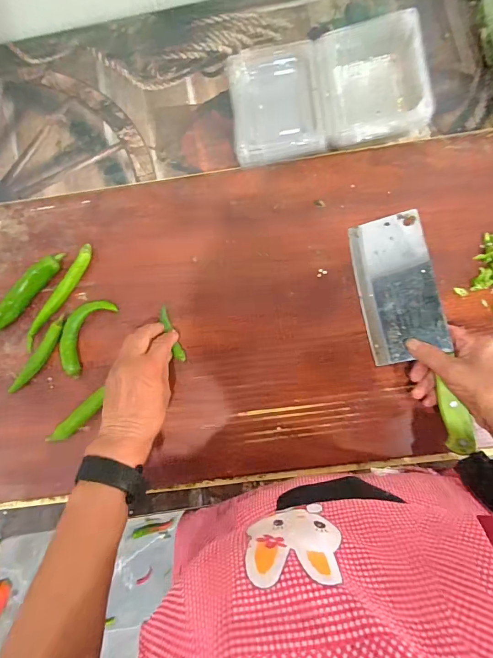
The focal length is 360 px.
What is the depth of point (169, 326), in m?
0.450
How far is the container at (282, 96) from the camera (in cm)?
47.1
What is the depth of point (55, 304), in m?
0.456
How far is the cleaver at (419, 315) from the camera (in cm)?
43.5
